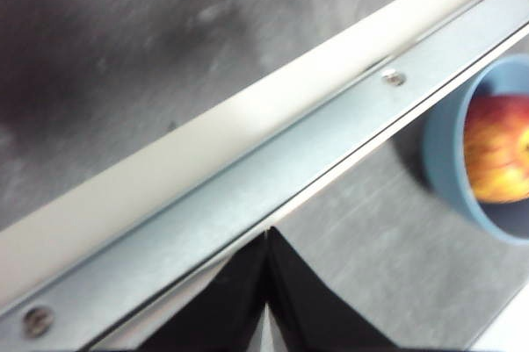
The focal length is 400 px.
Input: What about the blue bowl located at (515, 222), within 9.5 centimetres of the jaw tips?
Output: no
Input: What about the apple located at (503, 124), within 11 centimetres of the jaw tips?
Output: no
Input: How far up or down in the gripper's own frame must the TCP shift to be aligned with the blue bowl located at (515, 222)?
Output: 7.3 centimetres down
